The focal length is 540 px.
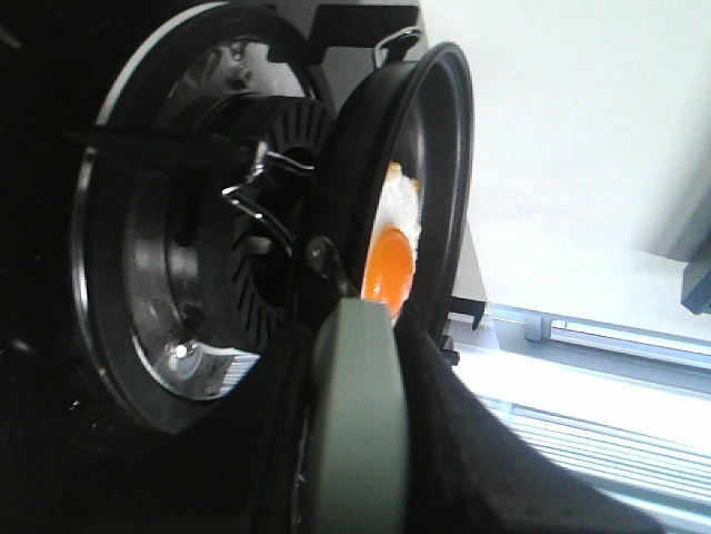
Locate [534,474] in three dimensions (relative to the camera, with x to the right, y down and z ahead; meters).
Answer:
(0.022, 0.028, 0.067)

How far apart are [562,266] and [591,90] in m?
0.449

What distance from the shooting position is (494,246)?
890 mm

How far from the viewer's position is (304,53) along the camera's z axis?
0.257 metres

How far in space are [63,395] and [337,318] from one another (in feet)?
0.420

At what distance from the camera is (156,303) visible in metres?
0.200

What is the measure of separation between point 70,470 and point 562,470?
18.3 cm

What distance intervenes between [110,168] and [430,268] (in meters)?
0.182

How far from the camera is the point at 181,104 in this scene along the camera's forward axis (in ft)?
0.640

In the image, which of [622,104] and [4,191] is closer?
[4,191]

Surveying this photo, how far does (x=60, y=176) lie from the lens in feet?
0.557

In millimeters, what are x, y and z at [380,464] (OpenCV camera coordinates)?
(3, 32, 80)

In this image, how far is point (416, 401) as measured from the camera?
3.46 inches

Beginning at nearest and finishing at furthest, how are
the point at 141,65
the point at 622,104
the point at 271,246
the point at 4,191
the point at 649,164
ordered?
the point at 4,191 → the point at 141,65 → the point at 271,246 → the point at 622,104 → the point at 649,164

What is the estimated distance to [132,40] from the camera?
0.183m

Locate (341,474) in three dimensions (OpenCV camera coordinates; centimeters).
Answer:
(-0.2, 3.3, 7.9)

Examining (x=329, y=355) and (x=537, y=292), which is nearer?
(x=329, y=355)

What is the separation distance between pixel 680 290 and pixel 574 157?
401 millimetres

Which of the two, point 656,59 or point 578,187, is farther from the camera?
point 578,187

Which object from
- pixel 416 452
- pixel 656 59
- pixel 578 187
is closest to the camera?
pixel 416 452

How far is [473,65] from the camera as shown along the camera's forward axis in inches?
20.06

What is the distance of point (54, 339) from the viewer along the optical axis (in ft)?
0.584
